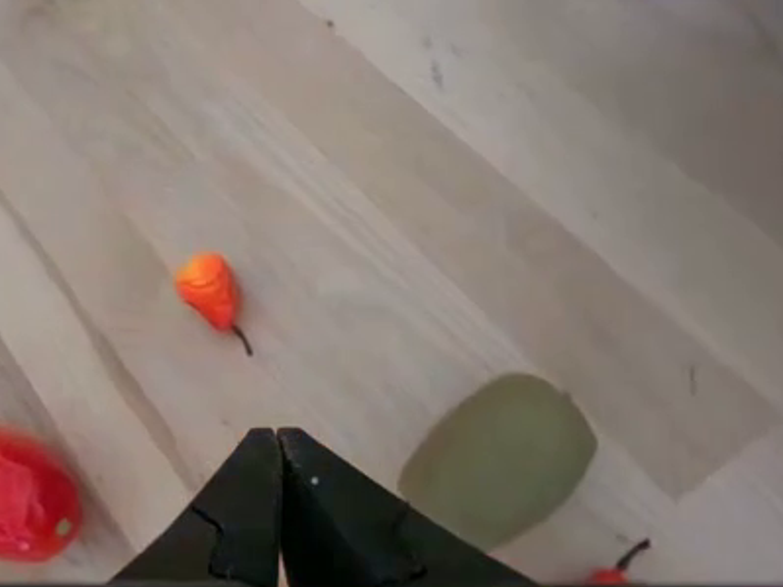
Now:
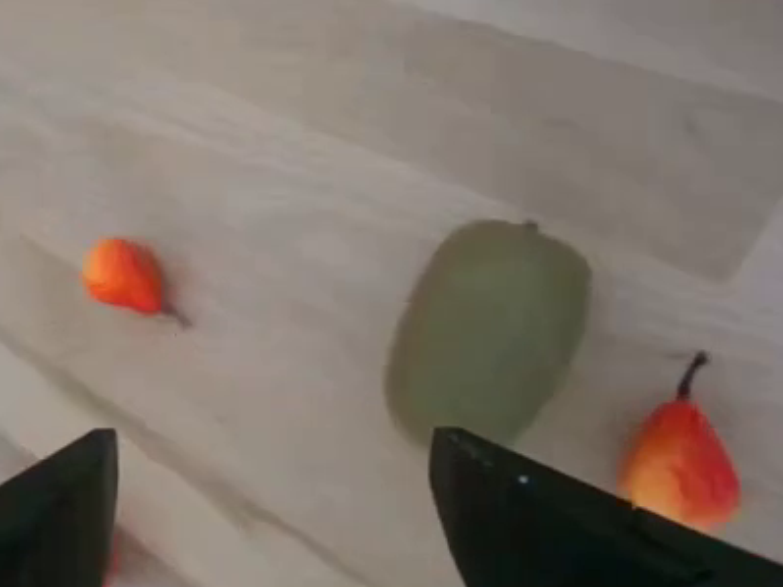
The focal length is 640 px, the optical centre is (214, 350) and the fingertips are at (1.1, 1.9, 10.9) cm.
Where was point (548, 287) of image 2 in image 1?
[562, 449]
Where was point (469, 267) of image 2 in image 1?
[513, 407]
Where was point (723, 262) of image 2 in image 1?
[681, 481]
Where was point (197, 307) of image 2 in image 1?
[259, 339]
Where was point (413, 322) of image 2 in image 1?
[448, 431]
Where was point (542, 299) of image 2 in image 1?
[561, 453]
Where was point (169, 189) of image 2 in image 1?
[278, 238]
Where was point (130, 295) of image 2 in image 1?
[214, 305]
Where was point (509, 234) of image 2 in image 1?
[550, 396]
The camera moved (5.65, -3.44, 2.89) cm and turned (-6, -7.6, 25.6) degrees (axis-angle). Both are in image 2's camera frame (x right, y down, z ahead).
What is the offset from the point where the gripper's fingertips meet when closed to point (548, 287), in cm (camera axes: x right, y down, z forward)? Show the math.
Match in image 1: (562, 449)
Lens distortion: small
With the camera's turn undone = (562, 449) rotated by (6, 7.6, -25.6) degrees = (674, 195)
Disparity in x = 674 − 548 = 126 px
Pixels from centre = 674 − 214 = 460 px
Depth = (focal length × move right − pixels from centre × move ahead) / disparity = (640 × 5.65 − 460 × 2.89) / 126 = (3616 − 1329.4) / 126 = 2286.6 / 126 = 18.1 cm
Right of the camera = (x − centre x) × depth / focal length = (548 − 214) × 18.1 / 640 = 9.4 cm
Down from the camera = (y − centre y) × depth / focal length = (287 − 350) × 18.1 / 640 = -1.8 cm
From the fingertips = (right, down, depth) − fingertips = (9.4, -1.8, 18.1) − (1.1, 1.9, 10.9) = (8.3, -3.7, 7.2) cm
Between the fingers? no
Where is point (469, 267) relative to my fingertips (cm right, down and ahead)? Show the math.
Match in image 1: (513, 407)
Lens distortion: small
With the camera's turn undone = (513, 407) rotated by (6, 7.6, -25.6) degrees = (603, 178)
Disparity in x = 603 − 469 = 134 px
Pixels from centre = 603 − 214 = 389 px
Depth = (focal length × move right − pixels from centre × move ahead) / disparity = (640 × 5.65 − 389 × 2.89) / 134 = (3616 − 1124.21) / 134 = 2491.79 / 134 = 18.6 cm
Right of the camera = (x − centre x) × depth / focal length = (469 − 214) × 18.6 / 640 = 7.4 cm
Down from the camera = (y − centre y) × depth / focal length = (267 − 350) × 18.6 / 640 = -2.4 cm
From the fingertips = (right, down, depth) − fingertips = (7.4, -2.4, 18.6) − (1.1, 1.9, 10.9) = (6.3, -4.3, 7.7) cm
Between the fingers? no
